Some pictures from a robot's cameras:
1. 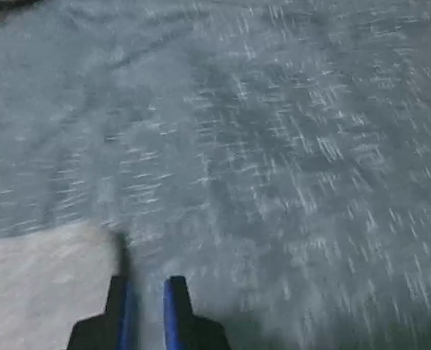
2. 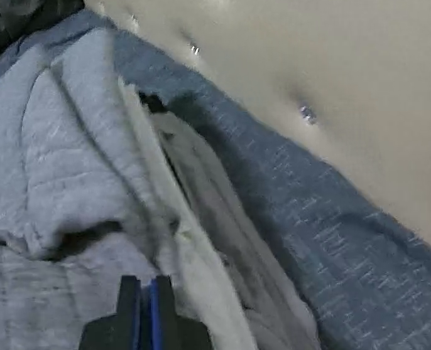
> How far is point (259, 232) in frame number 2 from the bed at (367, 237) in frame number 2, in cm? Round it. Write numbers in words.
seven centimetres
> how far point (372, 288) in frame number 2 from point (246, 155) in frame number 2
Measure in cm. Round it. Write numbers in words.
fifteen centimetres
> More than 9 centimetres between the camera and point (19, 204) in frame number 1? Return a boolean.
true
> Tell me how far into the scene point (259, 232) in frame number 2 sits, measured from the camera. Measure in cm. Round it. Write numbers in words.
twenty-five centimetres
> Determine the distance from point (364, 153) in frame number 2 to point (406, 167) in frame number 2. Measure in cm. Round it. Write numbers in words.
four centimetres
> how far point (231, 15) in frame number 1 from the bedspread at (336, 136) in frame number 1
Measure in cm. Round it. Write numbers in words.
sixteen centimetres
